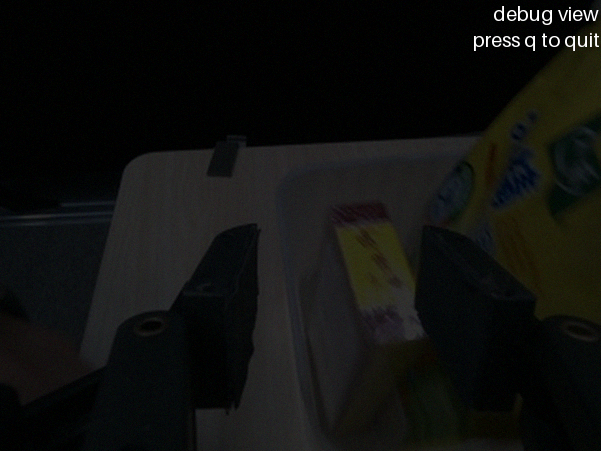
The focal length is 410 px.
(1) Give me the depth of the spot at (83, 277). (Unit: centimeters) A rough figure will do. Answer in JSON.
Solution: {"answer_cm": 103}
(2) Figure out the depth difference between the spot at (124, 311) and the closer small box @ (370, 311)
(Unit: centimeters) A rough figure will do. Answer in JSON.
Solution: {"answer_cm": 13}
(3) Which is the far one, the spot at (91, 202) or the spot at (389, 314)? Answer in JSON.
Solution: {"answer": "spot at (91, 202)"}
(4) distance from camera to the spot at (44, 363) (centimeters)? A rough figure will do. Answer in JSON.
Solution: {"answer_cm": 15}
